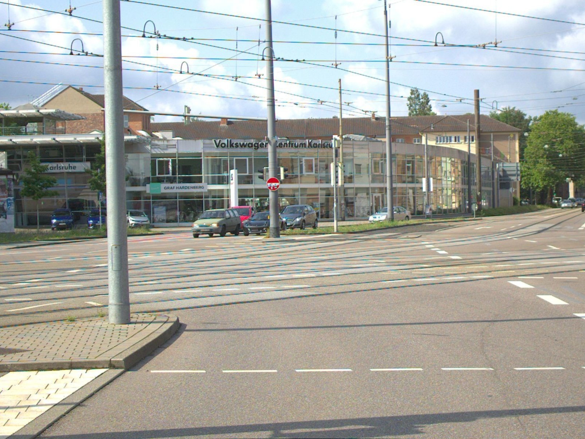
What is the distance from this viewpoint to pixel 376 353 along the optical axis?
13.5 meters

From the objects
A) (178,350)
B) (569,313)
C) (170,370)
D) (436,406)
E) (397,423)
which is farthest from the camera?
(569,313)

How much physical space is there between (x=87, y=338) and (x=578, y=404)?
5.88 m

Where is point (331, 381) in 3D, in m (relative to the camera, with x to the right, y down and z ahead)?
(0.35, 1.46, 11.36)

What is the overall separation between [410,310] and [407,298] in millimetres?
1913

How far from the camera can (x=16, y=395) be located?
10.2m

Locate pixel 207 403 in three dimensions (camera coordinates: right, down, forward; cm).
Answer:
(-67, 145, 997)

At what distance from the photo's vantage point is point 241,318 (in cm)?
1734

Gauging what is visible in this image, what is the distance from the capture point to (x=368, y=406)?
9.99 meters

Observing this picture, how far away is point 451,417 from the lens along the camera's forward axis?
9.40 meters

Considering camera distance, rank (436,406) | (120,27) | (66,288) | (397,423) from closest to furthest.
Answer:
1. (397,423)
2. (436,406)
3. (120,27)
4. (66,288)

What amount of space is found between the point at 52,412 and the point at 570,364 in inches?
222

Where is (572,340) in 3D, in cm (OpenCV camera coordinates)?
(334, 143, 1493)

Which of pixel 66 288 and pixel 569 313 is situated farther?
pixel 66 288

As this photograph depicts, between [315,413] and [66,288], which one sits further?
[66,288]

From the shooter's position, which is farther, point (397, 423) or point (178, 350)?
point (178, 350)

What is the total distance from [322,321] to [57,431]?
8531 millimetres

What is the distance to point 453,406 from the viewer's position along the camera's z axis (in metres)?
9.88

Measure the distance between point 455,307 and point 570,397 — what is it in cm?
875

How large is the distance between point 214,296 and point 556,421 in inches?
492

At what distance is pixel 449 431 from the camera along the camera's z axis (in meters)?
8.83

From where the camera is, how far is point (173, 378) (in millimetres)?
11399

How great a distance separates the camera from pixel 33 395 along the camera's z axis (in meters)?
10.2
